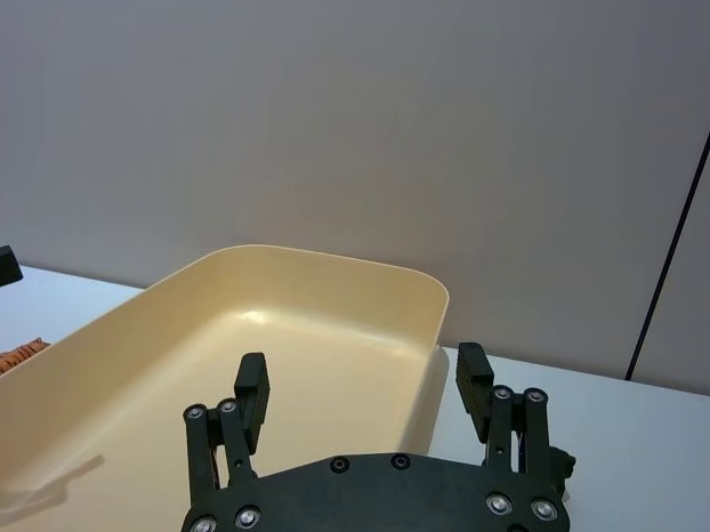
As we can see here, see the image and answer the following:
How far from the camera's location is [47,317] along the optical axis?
19.41 inches

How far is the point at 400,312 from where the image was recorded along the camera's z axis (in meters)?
0.44

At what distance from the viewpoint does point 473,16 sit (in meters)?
0.33

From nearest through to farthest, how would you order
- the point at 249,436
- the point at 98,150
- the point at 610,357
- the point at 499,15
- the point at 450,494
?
the point at 450,494 → the point at 249,436 → the point at 499,15 → the point at 610,357 → the point at 98,150

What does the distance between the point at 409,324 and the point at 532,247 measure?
0.13 metres

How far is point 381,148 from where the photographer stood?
15.39 inches

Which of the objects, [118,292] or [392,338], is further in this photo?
[118,292]

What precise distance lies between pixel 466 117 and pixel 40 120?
460 mm

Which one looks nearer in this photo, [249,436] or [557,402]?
[249,436]

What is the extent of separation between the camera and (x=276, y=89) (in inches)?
15.58

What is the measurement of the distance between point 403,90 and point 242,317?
279mm

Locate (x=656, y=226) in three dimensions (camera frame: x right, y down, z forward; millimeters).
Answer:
(234, -30, 347)

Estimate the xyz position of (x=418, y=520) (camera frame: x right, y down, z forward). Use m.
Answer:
(0.014, 0.058, 0.101)

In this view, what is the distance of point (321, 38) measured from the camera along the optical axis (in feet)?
1.20

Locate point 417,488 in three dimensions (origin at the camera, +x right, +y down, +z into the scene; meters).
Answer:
(0.015, 0.054, 0.109)

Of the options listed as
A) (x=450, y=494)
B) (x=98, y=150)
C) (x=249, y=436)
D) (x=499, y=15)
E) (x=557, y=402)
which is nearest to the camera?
(x=450, y=494)

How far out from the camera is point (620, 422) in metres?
0.36

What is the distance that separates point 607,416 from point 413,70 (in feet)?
1.05

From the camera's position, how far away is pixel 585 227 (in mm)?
365

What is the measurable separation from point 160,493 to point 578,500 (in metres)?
0.28

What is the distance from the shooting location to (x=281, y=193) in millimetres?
442

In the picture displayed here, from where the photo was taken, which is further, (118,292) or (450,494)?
(118,292)

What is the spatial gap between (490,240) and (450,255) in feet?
0.13
